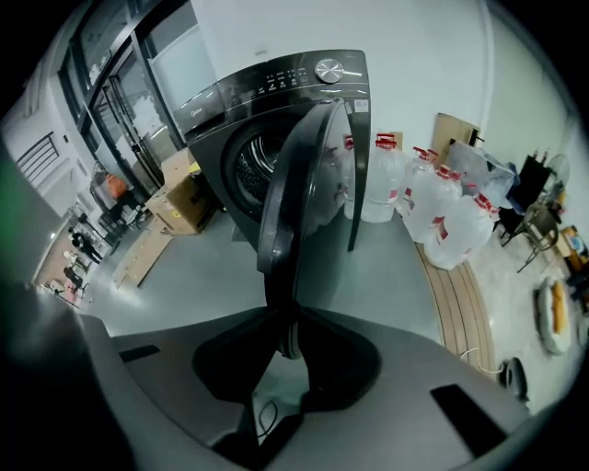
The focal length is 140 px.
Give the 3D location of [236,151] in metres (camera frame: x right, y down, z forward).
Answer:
(-0.177, -0.286, 0.393)

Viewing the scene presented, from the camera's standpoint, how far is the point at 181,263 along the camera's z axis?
102.5 cm

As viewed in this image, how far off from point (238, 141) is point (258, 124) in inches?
3.23

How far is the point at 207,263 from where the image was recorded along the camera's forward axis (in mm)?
966

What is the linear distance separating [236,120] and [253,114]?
5.7 centimetres

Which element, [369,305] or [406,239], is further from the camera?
[406,239]

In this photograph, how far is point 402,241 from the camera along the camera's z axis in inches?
28.31

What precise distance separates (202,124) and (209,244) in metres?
0.963

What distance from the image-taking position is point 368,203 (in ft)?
2.567

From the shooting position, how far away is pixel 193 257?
3.413ft

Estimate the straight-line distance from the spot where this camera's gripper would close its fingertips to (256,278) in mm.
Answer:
762

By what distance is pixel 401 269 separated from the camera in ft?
2.055

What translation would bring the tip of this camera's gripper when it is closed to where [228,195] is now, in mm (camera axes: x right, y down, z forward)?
(-247, -233, 426)

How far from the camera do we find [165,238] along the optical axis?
1.331 metres

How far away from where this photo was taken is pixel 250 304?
28.39 inches

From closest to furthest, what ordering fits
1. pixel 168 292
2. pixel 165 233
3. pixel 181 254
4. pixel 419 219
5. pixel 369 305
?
pixel 369 305 < pixel 419 219 < pixel 168 292 < pixel 181 254 < pixel 165 233

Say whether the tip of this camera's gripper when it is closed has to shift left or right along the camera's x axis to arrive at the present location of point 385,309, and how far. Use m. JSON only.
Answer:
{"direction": "right", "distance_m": 0.449}

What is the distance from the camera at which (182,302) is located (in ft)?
2.603

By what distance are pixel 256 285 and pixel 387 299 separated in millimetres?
705

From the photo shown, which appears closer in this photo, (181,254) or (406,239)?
(406,239)

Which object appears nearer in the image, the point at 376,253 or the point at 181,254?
the point at 376,253

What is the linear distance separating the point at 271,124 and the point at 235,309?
86.2 cm

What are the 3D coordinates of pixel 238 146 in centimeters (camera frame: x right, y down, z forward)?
(-16.3, -29.3, 38.0)

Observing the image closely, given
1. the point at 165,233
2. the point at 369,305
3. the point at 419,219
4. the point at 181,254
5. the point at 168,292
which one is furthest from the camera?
the point at 165,233

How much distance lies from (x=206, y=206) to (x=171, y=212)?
0.368 meters

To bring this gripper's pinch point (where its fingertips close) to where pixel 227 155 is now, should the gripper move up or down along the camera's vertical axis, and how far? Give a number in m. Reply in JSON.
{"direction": "up", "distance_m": 0.334}

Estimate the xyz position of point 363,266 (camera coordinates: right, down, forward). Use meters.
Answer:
(0.389, 0.146, 0.690)
